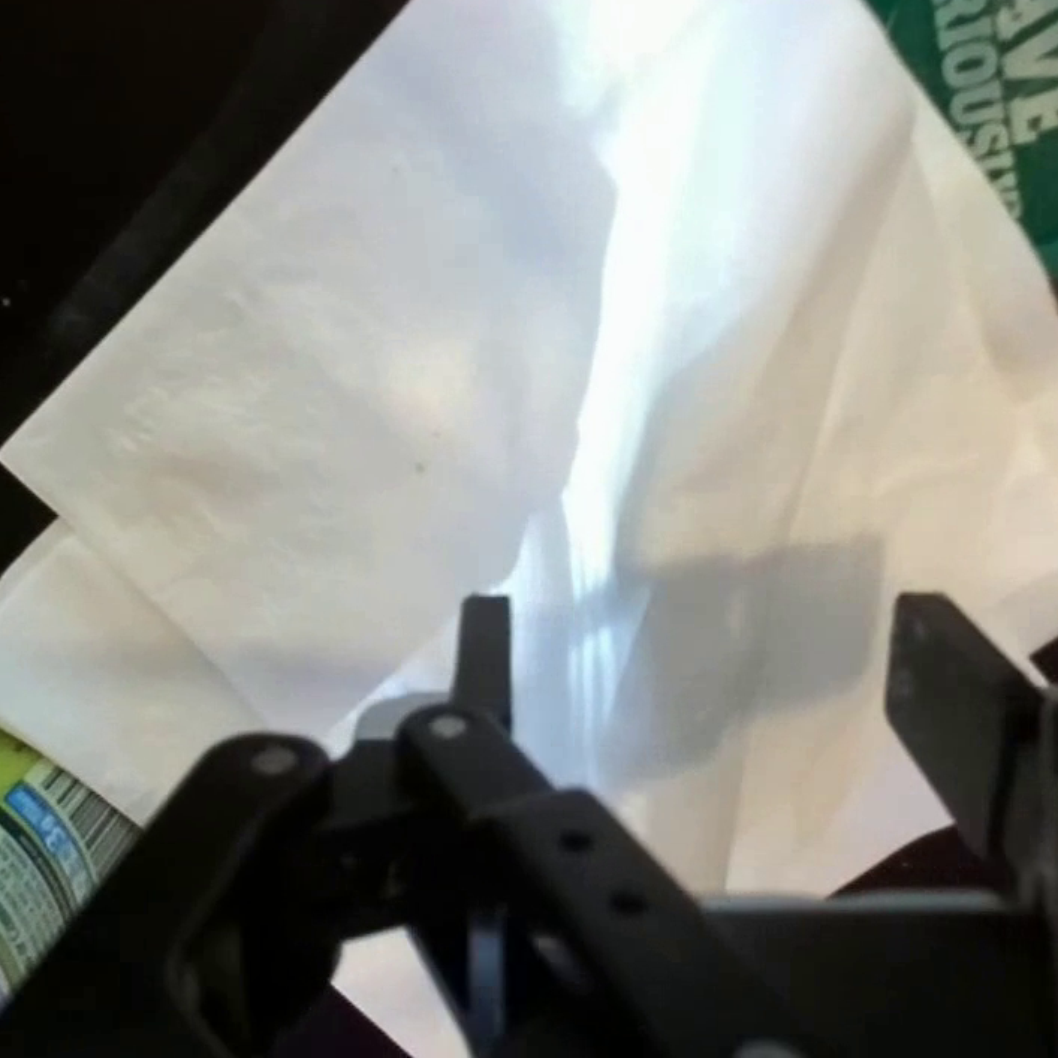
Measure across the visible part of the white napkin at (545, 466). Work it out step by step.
Real size ≈ 18.5 cm
Opposite edges: (245, 193), (937, 823)
Size in the image = √((937 - 245)² + (823 - 193)²) = 936 px
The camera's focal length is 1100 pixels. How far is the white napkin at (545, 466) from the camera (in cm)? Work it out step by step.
Distance from the camera = focal length × real size / size in the image = 1100 × 18.5 / 936 = 21.7 cm
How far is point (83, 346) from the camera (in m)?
0.217
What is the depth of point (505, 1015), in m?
0.103
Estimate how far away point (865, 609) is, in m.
0.214
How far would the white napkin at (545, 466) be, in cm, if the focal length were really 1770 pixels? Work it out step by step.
Distance from the camera = focal length × real size / size in the image = 1770 × 18.5 / 936 = 35.0 cm
